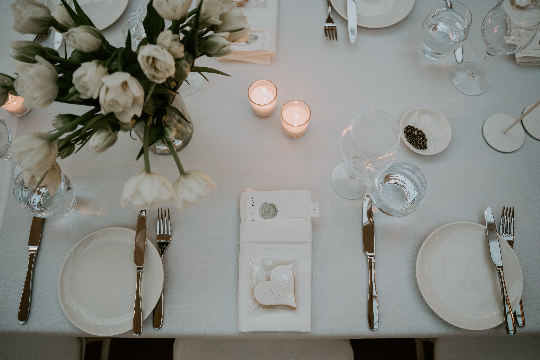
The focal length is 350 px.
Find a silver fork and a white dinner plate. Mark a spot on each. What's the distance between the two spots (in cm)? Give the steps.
Silver fork: at (161, 246), depth ≈ 58.4 cm
White dinner plate: at (466, 276), depth ≈ 55.7 cm
Gap in the image plane ≈ 49.7 cm
Depth gap = 58.4 − 55.7 = 2.7 cm
Straight-line distance = √(gap in the image plane² + depth gap²) = √(49.7² + 2.7²) = 49.8 cm
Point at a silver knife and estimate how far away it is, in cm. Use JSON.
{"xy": [370, 259], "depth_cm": 57.1}
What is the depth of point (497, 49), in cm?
62.1
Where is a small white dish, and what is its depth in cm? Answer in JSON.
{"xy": [107, 282], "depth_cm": 56.3}
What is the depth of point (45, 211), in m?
0.57
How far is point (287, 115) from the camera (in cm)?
63.7
